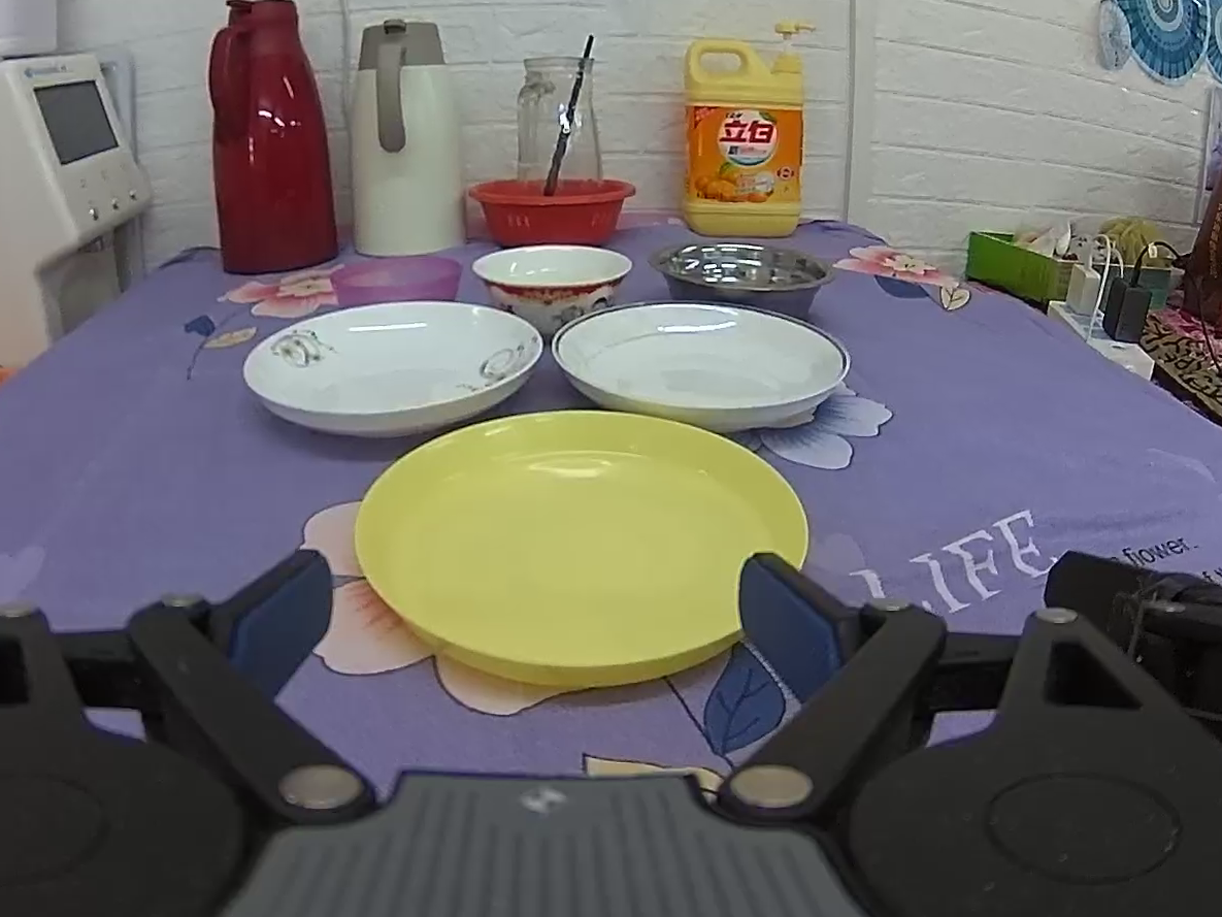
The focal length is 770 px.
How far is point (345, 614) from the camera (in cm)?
27.5
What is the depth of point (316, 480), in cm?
36.7
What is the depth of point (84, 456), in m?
0.383
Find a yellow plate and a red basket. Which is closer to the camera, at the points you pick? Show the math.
Yellow plate: at (557, 549), depth: about 31.5 cm
Red basket: at (523, 214), depth: about 79.0 cm
Comparison: 31.5 < 79.0
Closer: yellow plate
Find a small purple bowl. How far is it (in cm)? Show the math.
Pixel: (368, 280)
Edge pixels: (332, 284), (461, 275)
Span in the image = sqrt((461 - 332)^2 + (284 - 275)^2) = 129 px
Physical span: about 9.6 cm
Distance = focal length * physical span / span in the image = 770 * 9.6 / 129 = 57.3 cm
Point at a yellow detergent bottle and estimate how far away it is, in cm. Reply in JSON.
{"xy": [740, 111], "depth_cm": 84.0}
